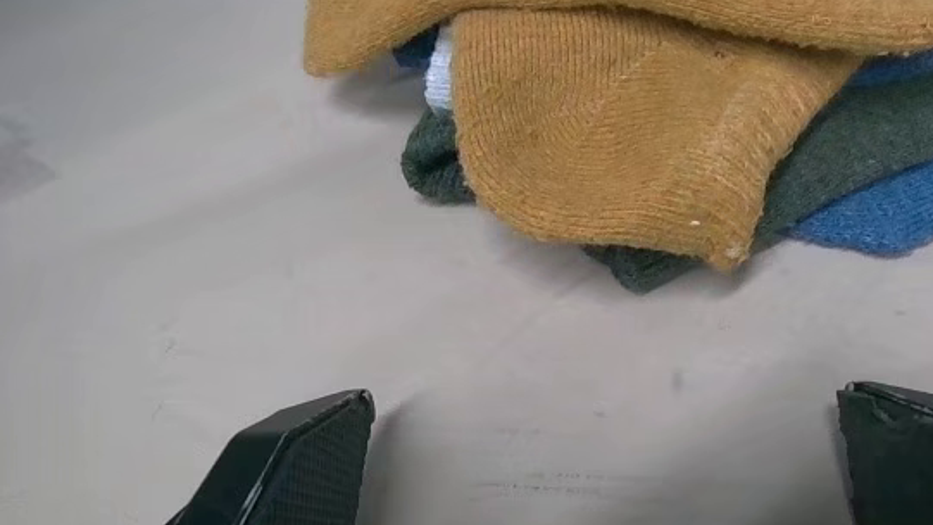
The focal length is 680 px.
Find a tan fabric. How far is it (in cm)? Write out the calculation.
Location: (614, 128)
Edges: (453, 103), (782, 157)
Size in pixels = √((782 − 453)² + (157 − 103)²) = 333 px
Real size ≈ 5.6 cm
Distance = focal length × real size ÷ size in pixels = 680 × 5.6 ÷ 333 = 11.4 cm
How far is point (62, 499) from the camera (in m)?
0.115
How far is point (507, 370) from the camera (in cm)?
12.1
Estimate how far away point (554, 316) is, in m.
0.129
